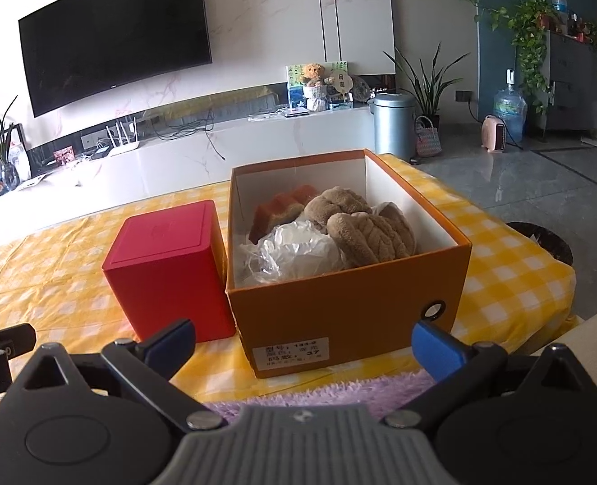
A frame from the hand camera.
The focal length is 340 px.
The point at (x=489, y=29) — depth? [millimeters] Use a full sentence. Relative to the camera, the point at (x=489, y=29) sits at a depth of 1886 mm.
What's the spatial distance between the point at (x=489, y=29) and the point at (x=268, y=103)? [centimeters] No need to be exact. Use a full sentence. As the crow flies, the point at (x=489, y=29) to the point at (x=268, y=103) is 180 cm.
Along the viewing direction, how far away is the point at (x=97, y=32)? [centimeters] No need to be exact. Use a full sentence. In this image, the depth of the point at (x=97, y=32) is roughly 140 cm.
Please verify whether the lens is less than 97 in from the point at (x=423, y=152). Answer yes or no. Yes.
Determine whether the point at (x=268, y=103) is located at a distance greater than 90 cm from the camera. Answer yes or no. Yes.
